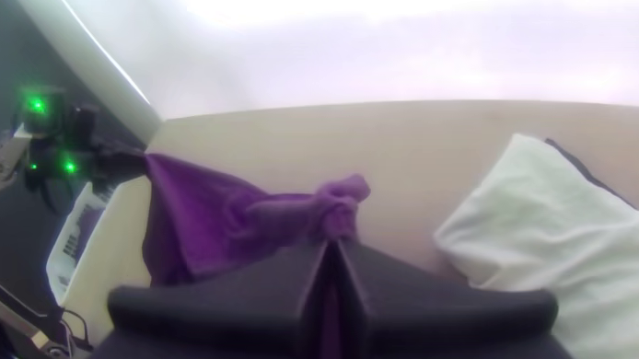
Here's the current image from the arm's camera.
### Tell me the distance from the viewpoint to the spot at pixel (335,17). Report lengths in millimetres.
Looks like 534 millimetres.

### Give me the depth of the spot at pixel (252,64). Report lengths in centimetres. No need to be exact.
74 centimetres, roughly.

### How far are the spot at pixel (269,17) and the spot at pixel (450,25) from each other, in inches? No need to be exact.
Best guess: 14 inches.

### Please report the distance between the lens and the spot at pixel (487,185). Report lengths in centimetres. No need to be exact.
It's roughly 29 centimetres from the lens.

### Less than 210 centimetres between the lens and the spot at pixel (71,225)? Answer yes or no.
Yes.

